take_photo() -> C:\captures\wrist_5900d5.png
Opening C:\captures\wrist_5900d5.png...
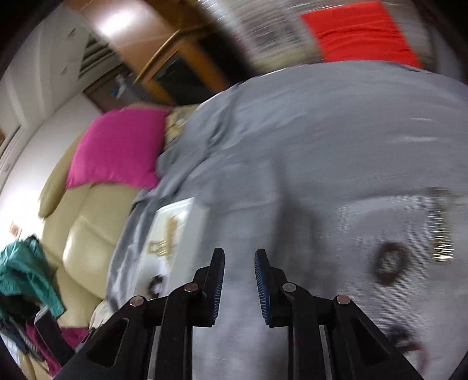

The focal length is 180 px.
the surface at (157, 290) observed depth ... 11.9 in
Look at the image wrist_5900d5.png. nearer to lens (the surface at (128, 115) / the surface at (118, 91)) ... the surface at (128, 115)
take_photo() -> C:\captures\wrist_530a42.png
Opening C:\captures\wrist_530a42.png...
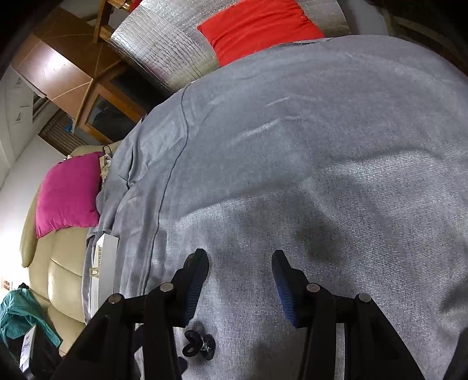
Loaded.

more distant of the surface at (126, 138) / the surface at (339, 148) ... the surface at (126, 138)
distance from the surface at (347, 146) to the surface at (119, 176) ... 26.4 in
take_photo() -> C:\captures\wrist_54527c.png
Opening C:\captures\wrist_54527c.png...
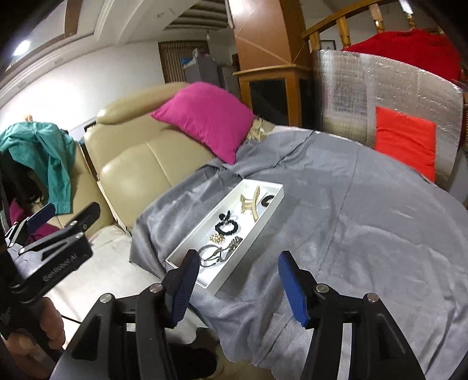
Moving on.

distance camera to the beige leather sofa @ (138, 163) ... 23.3 in
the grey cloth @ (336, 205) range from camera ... 18.4 in
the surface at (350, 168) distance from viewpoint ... 23.4 in
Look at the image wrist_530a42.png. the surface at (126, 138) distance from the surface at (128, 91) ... 13.8 in
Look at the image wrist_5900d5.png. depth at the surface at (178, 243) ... 10.7 in
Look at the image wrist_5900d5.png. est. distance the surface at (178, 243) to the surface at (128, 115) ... 22.9 in
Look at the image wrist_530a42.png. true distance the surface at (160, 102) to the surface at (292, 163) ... 37.7 in
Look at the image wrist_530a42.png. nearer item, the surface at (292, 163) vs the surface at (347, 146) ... the surface at (347, 146)
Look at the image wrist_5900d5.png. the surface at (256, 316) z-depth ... 6.9 in
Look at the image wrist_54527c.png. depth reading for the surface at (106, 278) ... 14.5 in
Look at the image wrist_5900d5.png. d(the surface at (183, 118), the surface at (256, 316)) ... 27.2 in
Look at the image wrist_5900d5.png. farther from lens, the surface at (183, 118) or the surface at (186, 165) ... the surface at (183, 118)
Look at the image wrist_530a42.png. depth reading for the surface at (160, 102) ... 32.0 in
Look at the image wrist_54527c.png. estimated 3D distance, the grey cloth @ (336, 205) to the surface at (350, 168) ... 9.7 in
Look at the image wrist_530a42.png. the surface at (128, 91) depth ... 25.8 in
